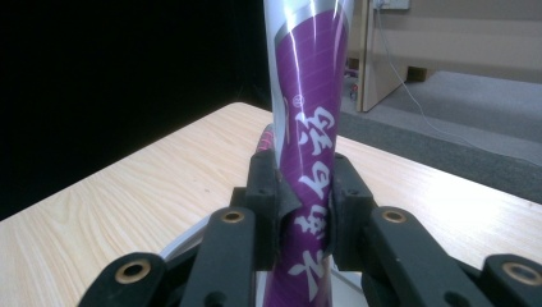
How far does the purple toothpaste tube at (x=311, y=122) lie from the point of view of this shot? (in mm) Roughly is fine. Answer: 83 millimetres, roughly.
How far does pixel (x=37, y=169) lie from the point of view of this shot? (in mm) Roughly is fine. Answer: 474 millimetres, roughly.
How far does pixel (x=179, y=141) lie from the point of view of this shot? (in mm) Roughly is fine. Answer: 480 millimetres, roughly.
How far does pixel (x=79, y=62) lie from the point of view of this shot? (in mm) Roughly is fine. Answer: 474 millimetres, roughly.
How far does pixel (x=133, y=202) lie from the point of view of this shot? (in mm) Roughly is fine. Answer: 368 millimetres, roughly.
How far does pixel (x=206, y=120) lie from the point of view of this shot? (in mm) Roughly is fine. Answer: 528 millimetres, roughly.
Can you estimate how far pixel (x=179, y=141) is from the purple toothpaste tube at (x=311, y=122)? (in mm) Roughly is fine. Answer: Approximately 432 millimetres.
